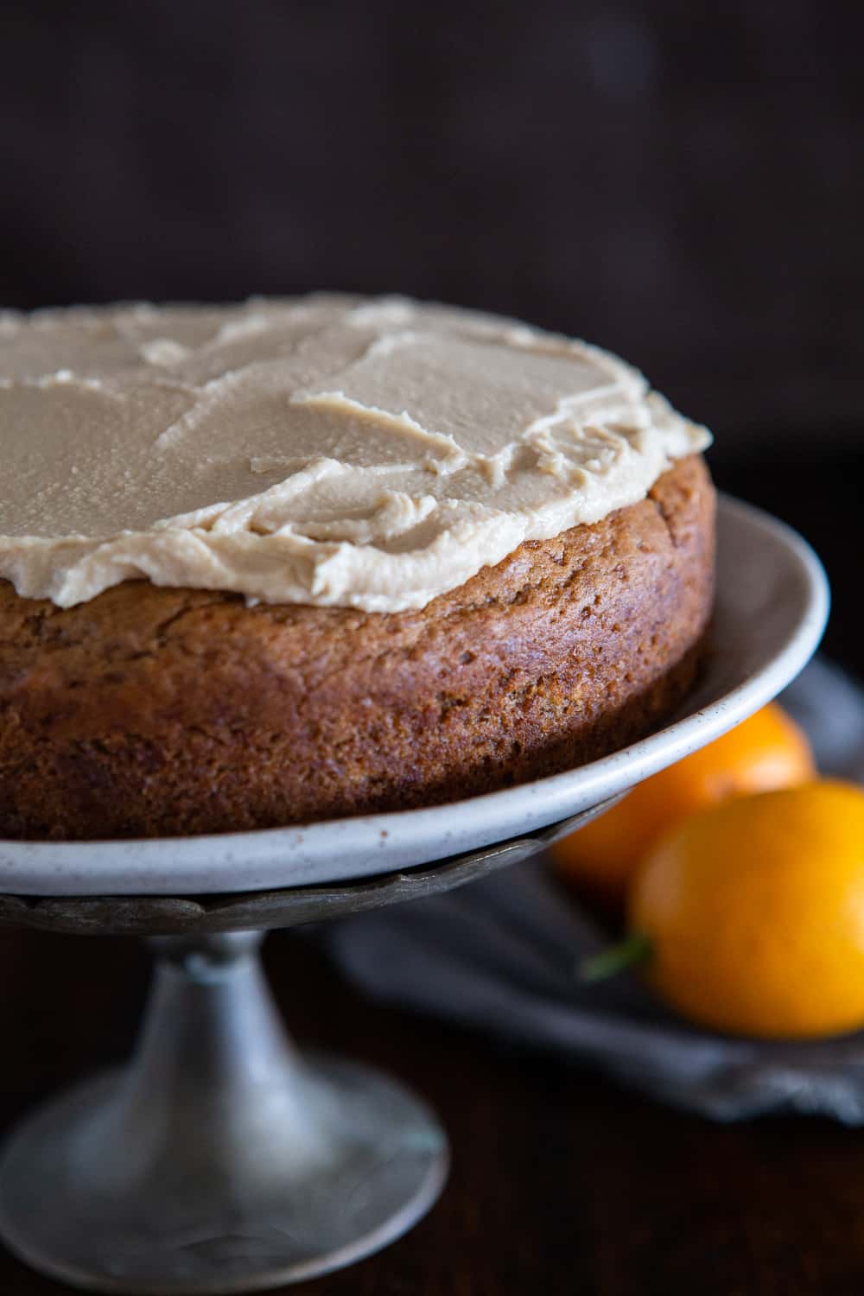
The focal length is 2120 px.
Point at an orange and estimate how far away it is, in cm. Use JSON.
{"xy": [682, 796], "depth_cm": 54.6}
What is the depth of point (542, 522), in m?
0.417
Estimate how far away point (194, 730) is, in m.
0.401
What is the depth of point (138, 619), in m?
0.400
